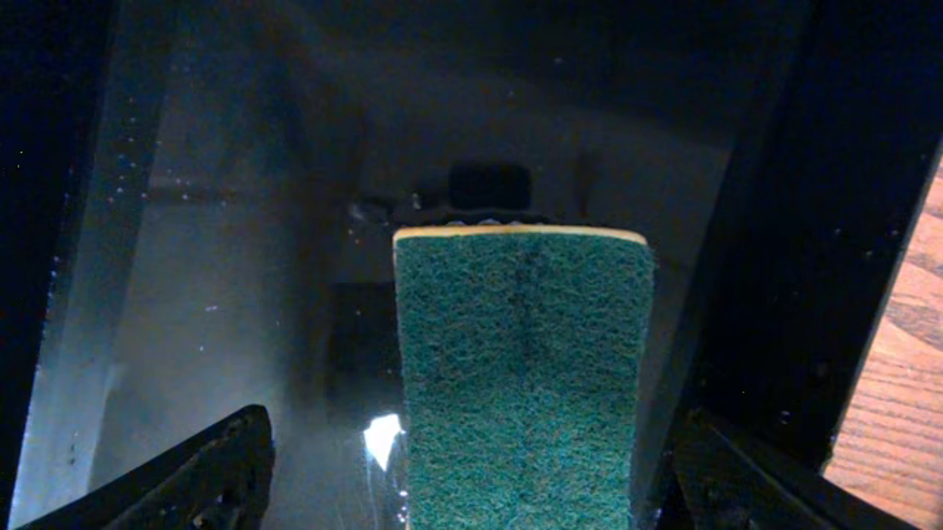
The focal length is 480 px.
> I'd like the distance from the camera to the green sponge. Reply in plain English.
It's about 3.7in away.
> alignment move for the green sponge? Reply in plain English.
Adjust 0.4in to the right and 1.0in up.
